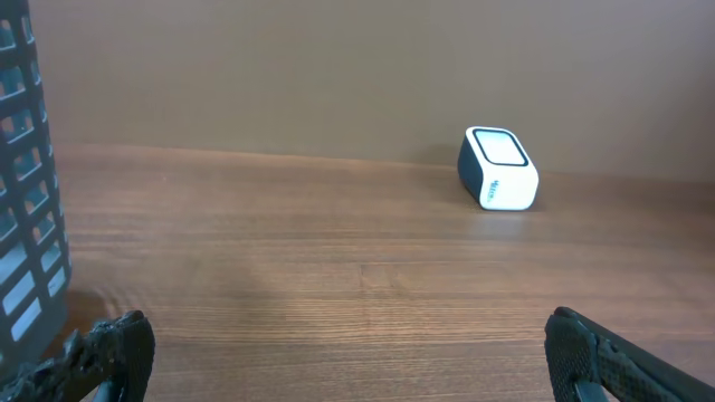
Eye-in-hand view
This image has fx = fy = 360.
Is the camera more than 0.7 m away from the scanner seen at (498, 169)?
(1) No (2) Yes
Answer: (1) No
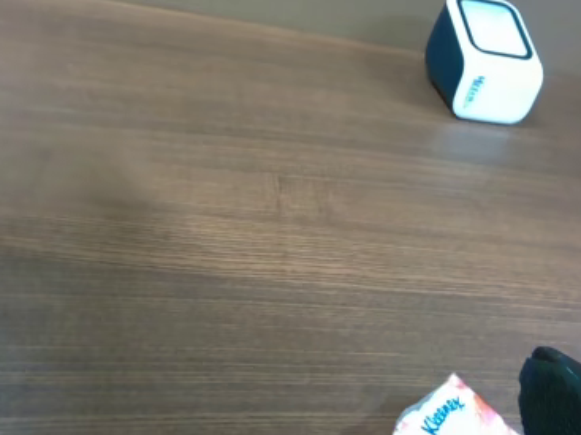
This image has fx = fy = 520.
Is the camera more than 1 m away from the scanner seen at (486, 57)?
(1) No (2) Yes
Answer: (1) No
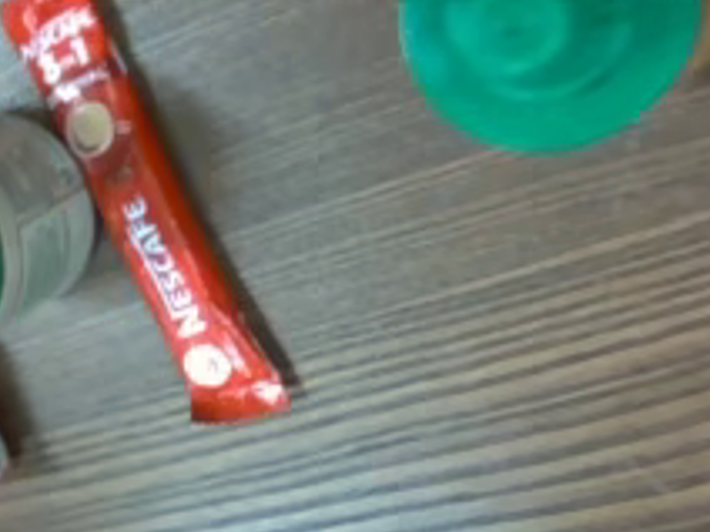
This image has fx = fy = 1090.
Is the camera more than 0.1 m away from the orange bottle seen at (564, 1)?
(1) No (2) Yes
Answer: (2) Yes
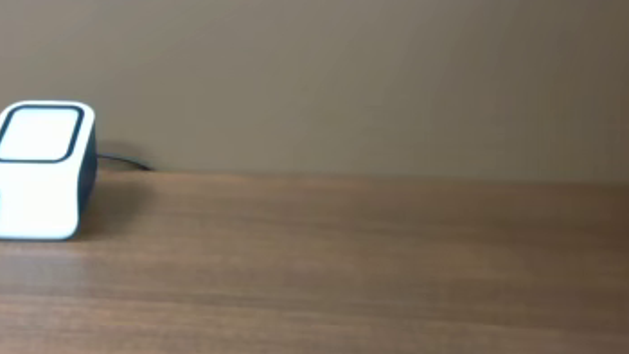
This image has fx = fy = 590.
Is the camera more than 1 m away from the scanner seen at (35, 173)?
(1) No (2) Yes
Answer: (1) No
